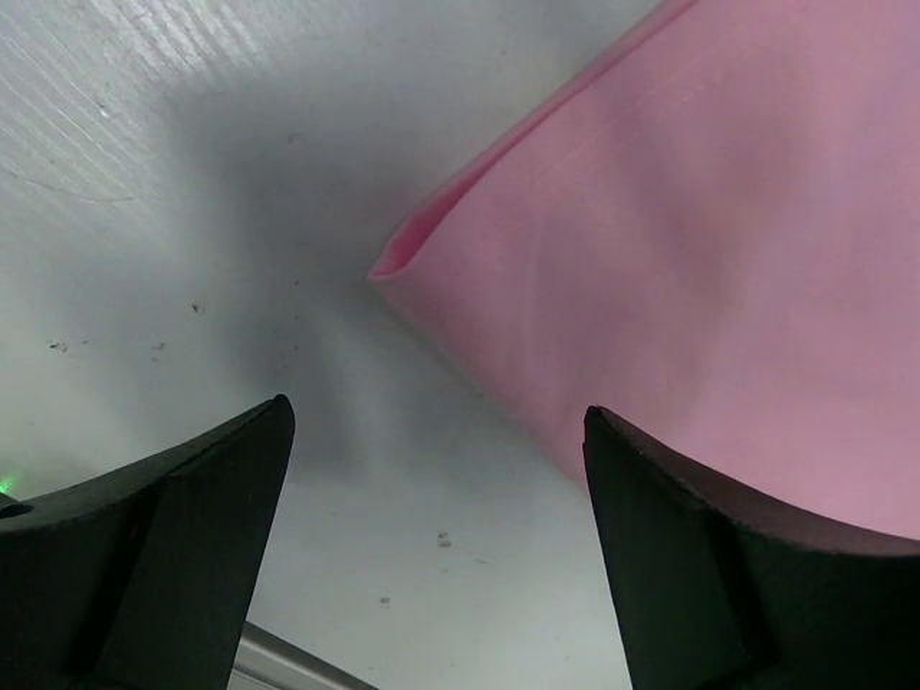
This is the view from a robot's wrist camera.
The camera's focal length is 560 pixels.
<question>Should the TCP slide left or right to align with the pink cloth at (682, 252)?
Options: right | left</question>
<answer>right</answer>
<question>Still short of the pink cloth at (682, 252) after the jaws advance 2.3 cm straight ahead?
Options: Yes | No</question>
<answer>Yes</answer>
